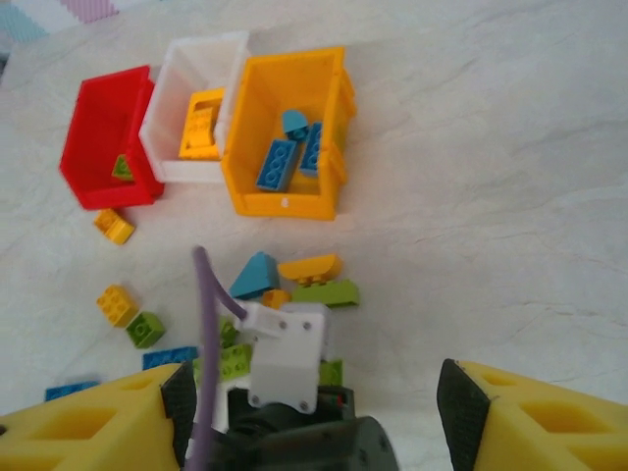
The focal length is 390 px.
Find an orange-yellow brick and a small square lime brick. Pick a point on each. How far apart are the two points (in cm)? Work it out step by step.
Orange-yellow brick: pixel (119, 308), depth: about 47.8 cm
Small square lime brick: pixel (147, 329), depth: about 45.6 cm
Gap across the image: about 4.9 cm
Depth gap = 47.8 - 45.6 = 2.2 cm
Straight-line distance = sqrt(gap across the image^2 + depth gap^2) = sqrt(4.9^2 + 2.2^2) = 5.4 cm
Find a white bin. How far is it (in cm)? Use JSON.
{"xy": [199, 64], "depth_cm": 51.9}
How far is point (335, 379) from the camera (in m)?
0.373
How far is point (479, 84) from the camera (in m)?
0.428
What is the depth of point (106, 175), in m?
0.564
